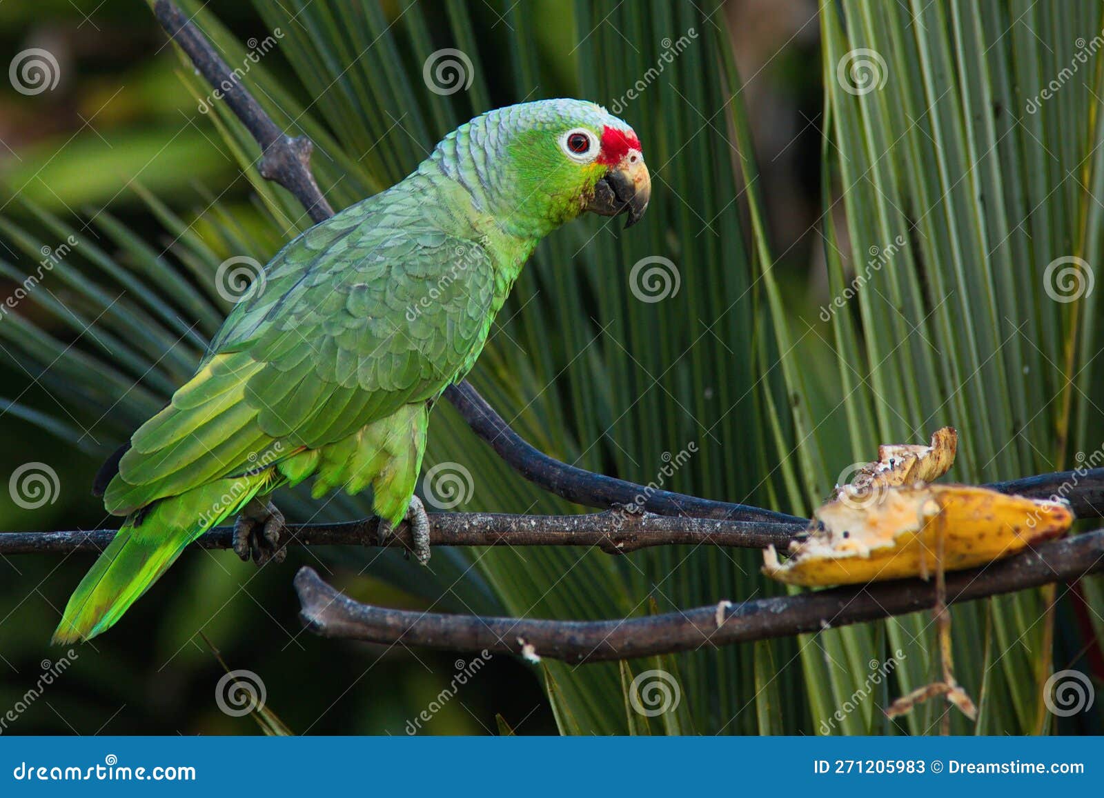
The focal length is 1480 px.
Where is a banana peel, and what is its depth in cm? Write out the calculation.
Location: (915, 534)
Opposite edges: (763, 556), (1070, 510)
Span in pixels = √((1070 - 763)² + (556 - 510)²) = 310 px
True span ≈ 13.5 cm
Depth = focal length × true span / span in pixels = 1480 × 13.5 / 310 = 64.5 cm
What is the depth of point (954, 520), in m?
0.641
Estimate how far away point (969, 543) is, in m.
0.641
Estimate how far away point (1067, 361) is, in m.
0.798
